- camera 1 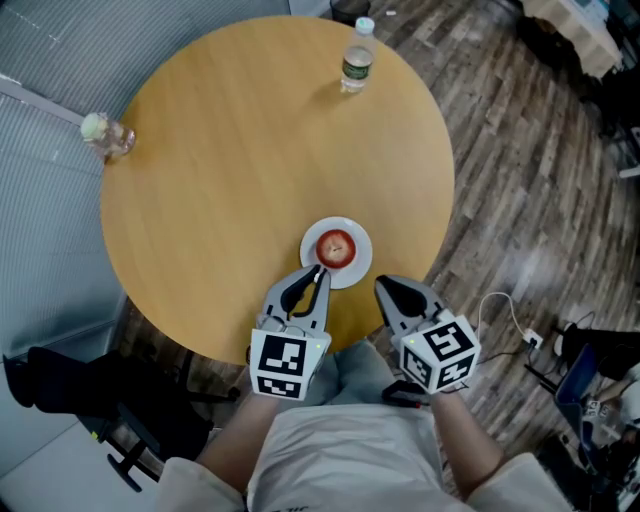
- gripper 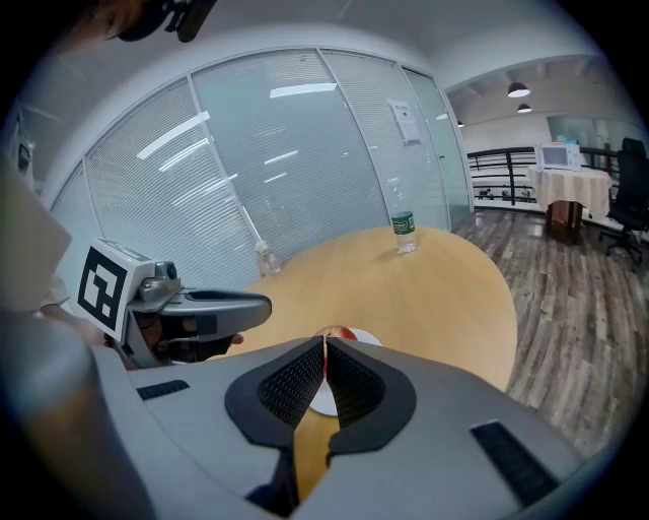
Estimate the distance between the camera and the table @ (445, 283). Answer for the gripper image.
Depth: 28.3 cm.
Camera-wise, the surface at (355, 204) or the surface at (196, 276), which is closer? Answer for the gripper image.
Pretty sure it's the surface at (196, 276).
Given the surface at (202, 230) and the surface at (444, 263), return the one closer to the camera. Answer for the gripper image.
That's the surface at (444, 263).
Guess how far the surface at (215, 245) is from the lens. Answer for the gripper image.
The depth is 84.4 cm.
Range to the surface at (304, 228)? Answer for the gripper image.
That's 104.3 cm.
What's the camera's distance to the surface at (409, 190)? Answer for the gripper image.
Maybe 132.4 cm.
